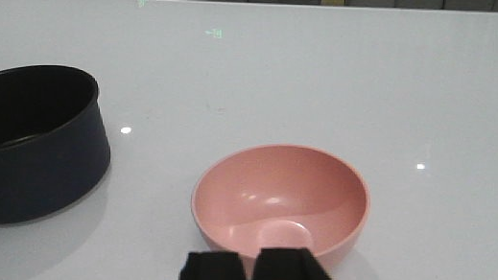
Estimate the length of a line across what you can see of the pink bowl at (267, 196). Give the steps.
Actual span ~ 12.9 cm
Edges: (193, 212), (368, 203)
Apparent span = sqrt((368 - 193)**2 + (212 - 203)**2) = 175 px
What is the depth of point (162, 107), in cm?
59.8
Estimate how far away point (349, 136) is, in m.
0.519
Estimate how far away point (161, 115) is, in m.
0.582
